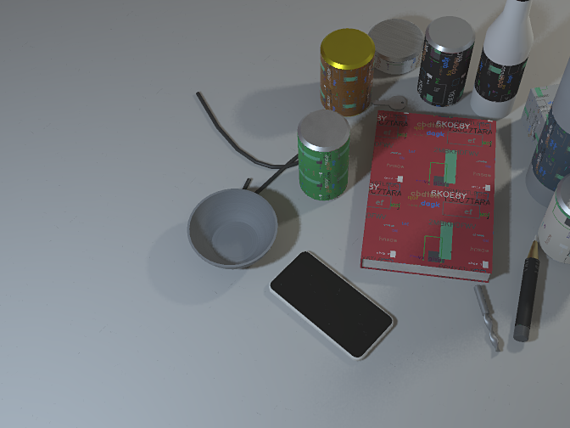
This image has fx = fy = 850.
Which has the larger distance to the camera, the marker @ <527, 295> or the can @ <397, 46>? the can
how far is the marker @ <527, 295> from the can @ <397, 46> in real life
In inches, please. roughly 16.4 in
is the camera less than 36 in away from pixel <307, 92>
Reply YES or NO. NO
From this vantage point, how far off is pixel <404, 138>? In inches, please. roughly 45.7 in
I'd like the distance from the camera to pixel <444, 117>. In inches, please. roughly 46.4 in
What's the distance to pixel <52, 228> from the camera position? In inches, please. roughly 44.8 in
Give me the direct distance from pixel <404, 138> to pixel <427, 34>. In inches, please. roughly 5.6 in
